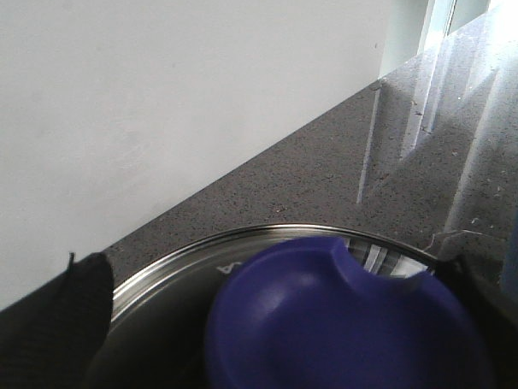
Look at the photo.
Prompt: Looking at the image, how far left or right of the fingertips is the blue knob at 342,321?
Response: Right 0.7 inches

